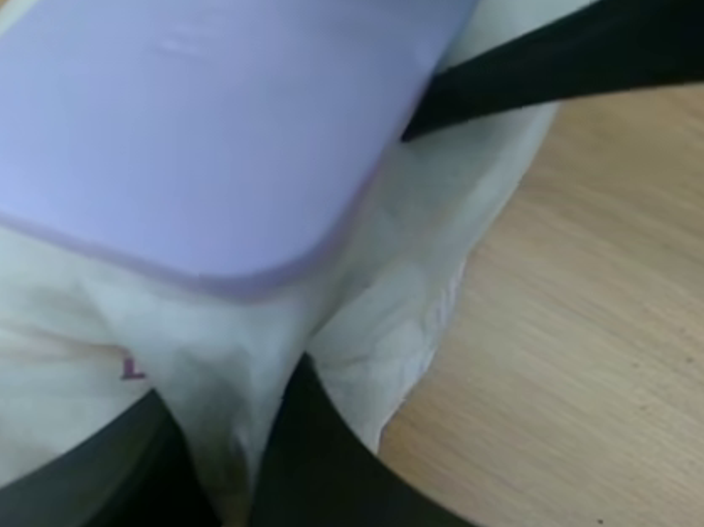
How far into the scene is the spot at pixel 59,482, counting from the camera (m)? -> It's 0.077 m away.
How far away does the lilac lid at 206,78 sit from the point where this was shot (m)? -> Estimated at 0.105 m.
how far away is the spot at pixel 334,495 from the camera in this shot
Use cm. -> Maybe 7.4 cm.
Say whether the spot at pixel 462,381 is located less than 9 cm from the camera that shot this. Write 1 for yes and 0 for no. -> 0
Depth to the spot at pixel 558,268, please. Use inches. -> 7.7 in or so.
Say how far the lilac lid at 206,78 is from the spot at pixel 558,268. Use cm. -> Around 12.7 cm.
